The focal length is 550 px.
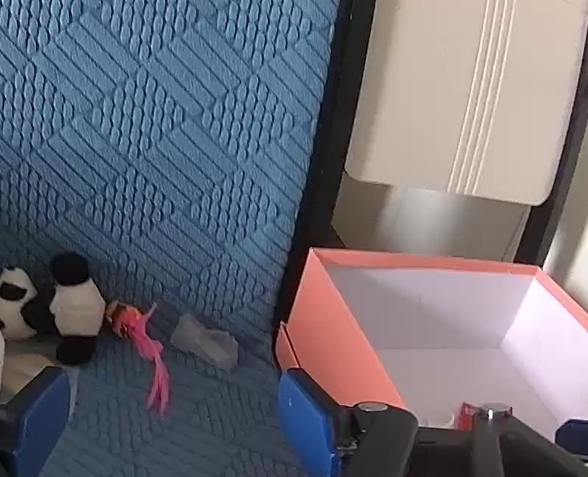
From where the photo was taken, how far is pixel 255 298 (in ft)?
1.69

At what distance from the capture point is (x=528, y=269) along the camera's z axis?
601 millimetres

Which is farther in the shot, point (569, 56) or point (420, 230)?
point (420, 230)

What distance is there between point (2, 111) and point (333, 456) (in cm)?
39.5

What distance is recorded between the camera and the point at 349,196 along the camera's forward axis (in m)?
1.48

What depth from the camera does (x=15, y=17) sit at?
36.0cm

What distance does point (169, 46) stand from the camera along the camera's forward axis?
409mm

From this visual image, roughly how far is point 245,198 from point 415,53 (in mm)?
205

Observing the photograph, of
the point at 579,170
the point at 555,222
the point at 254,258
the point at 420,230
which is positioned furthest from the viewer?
the point at 420,230

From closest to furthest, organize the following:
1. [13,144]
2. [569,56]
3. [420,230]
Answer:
[13,144] → [569,56] → [420,230]

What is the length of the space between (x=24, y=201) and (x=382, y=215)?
3.227ft

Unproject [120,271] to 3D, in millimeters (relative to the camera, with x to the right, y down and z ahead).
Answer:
(-155, 30, 480)

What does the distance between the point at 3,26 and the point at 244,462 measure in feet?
1.28

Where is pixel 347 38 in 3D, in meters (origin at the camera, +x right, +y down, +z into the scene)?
(0.050, -0.167, 0.446)

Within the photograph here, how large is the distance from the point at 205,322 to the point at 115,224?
13.1cm

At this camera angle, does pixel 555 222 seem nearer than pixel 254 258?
No

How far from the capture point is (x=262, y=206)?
1.582ft

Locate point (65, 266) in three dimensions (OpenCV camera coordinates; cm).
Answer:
(-19.3, 2.3, 44.3)

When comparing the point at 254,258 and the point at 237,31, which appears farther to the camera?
the point at 254,258

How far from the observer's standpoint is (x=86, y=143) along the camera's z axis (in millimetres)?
419

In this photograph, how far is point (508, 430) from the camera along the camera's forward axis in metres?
0.10

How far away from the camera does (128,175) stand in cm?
44.2

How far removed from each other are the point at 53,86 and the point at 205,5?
136mm
